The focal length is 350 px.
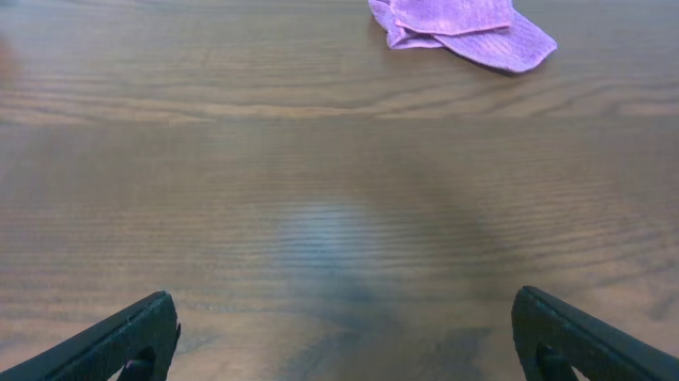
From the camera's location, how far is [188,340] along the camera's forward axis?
0.629ft

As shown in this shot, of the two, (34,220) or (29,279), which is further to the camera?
(34,220)

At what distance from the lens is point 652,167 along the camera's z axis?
0.904 feet

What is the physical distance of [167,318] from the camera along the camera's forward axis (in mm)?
93

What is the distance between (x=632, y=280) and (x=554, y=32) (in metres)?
0.30

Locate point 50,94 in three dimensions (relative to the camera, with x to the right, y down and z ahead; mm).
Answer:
(-269, -90, 318)

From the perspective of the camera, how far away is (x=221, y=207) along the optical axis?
24.6cm

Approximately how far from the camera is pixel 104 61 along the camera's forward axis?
1.149 feet

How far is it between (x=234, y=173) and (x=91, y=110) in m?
0.16

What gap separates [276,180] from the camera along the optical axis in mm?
260

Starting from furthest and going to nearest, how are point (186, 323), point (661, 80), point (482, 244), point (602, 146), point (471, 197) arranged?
point (661, 80)
point (602, 146)
point (471, 197)
point (482, 244)
point (186, 323)

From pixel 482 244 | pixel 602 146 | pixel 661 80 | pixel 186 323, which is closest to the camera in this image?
pixel 186 323

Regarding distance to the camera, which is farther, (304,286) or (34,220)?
(34,220)

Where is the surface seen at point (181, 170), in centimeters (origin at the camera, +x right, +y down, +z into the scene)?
(-12.2, -1.6, 26.5)

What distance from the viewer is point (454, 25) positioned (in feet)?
1.17

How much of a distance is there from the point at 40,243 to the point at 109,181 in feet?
0.19

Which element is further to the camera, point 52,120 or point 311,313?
point 52,120

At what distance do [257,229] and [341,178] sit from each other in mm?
73

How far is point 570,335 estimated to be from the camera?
0.230 ft

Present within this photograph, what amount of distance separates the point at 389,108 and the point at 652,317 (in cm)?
23.1

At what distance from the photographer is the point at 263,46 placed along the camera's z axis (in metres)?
0.37

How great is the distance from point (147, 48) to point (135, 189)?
0.639ft

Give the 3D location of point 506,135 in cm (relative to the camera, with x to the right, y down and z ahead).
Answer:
(14.2, -4.7, 29.4)
